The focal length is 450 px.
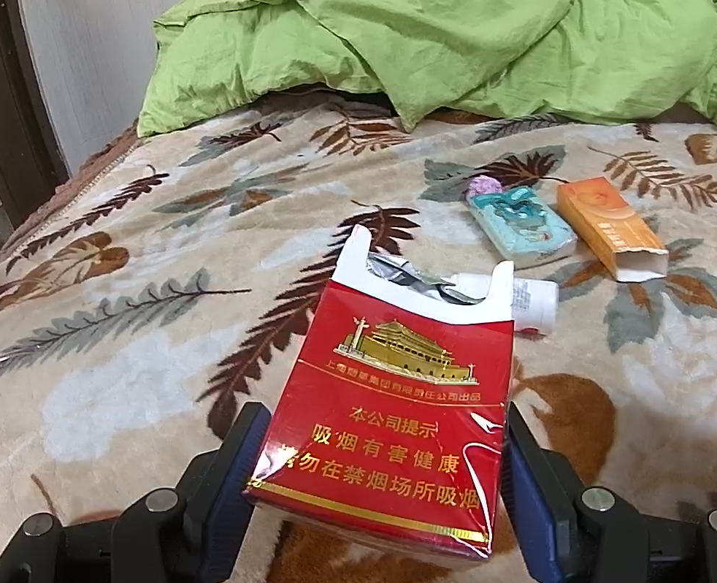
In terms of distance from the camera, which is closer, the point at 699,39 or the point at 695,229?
the point at 695,229

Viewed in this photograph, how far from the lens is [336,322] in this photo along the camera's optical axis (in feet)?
0.39

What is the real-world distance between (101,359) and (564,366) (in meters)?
0.28

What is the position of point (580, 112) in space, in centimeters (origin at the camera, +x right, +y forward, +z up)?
(30.2, 52.8, 24.9)

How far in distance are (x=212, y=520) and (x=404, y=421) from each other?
0.05 m

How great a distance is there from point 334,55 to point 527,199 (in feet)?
1.10

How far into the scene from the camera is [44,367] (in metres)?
0.26

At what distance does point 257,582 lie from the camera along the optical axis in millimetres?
142

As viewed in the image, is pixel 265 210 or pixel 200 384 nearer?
pixel 200 384

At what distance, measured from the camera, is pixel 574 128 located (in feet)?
1.65

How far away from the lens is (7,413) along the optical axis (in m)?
0.22

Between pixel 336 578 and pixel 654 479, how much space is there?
138mm

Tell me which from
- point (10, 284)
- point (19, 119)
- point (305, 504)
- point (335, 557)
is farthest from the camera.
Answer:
point (19, 119)

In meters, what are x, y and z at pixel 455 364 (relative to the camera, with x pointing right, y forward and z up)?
(0.025, 0.112, -0.019)

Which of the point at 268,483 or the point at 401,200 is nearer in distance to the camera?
the point at 268,483

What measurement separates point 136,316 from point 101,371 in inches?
2.14

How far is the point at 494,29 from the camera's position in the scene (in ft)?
1.64

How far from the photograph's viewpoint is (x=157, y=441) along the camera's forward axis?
201mm

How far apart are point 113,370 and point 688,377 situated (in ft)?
1.10

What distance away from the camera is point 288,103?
0.62 metres

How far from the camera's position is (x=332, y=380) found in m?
0.11

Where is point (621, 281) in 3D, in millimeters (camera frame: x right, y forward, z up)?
(177, 265, 7)

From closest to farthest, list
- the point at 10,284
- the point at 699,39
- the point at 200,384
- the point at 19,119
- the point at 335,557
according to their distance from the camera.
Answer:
1. the point at 335,557
2. the point at 200,384
3. the point at 10,284
4. the point at 699,39
5. the point at 19,119
